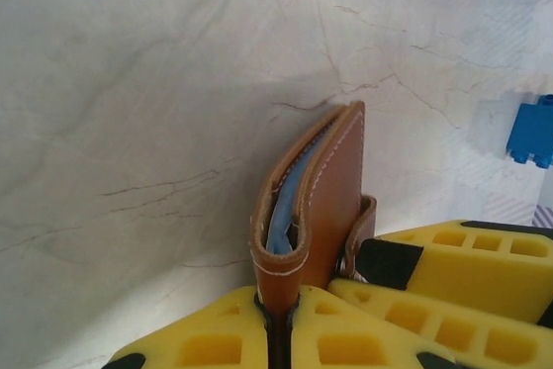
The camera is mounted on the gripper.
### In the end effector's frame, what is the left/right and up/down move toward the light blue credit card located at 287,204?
2 mm right and 24 mm up

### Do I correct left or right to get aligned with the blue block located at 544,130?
right

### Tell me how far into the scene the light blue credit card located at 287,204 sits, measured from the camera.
about 91 mm

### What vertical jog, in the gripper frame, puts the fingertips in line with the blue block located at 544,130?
32 mm down

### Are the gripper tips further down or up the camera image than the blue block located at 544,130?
down

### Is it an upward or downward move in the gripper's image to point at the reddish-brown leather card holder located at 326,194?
up

